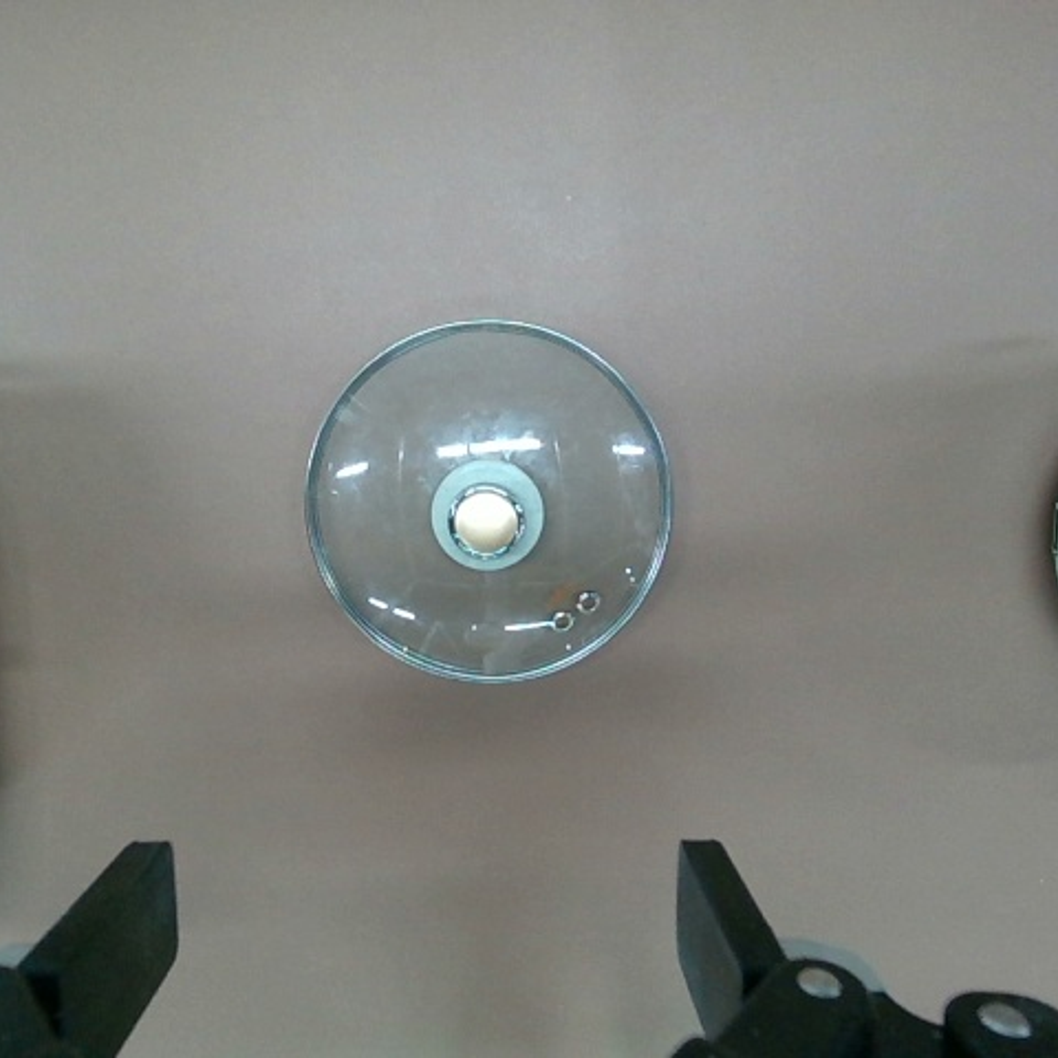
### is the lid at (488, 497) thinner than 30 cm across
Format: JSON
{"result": true}

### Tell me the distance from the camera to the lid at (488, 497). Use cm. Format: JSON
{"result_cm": 51.5}

